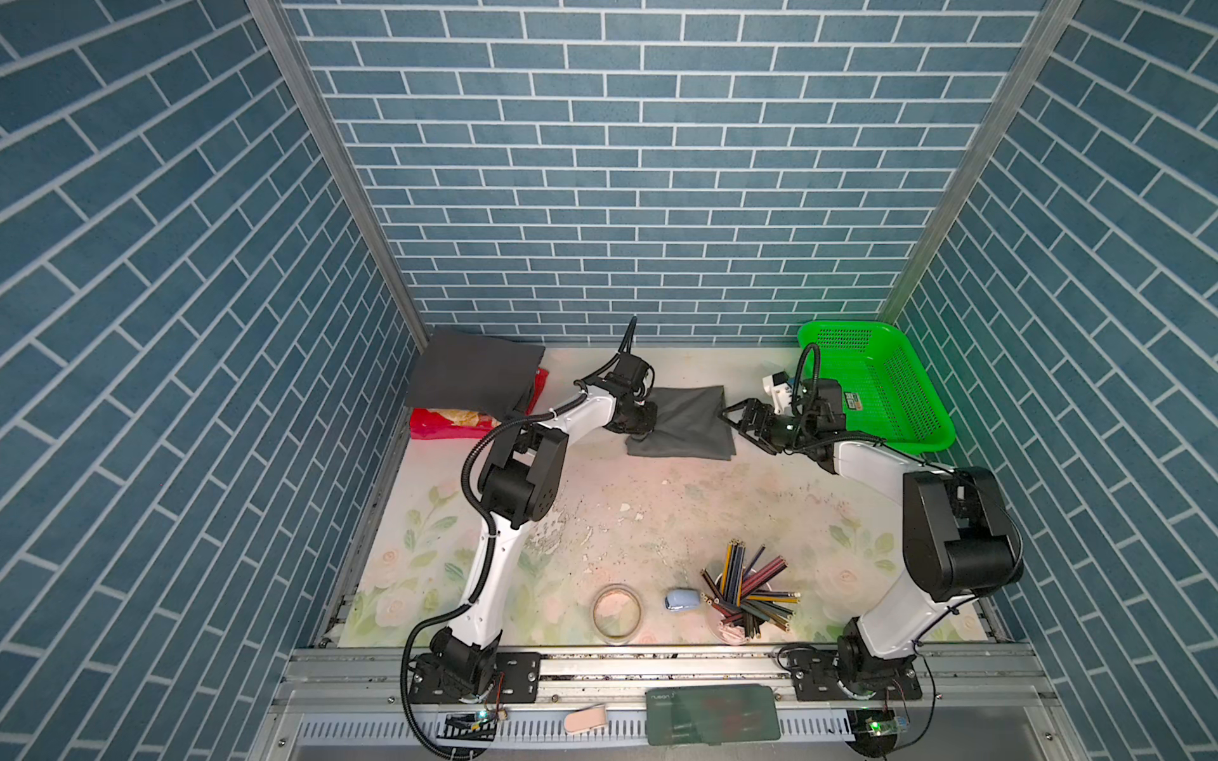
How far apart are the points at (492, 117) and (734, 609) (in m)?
0.944
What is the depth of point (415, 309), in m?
1.167
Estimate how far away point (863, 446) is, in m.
0.662
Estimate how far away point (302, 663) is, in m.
0.781
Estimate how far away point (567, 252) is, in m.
1.055
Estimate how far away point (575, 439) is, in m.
0.699
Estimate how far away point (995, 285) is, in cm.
85.8
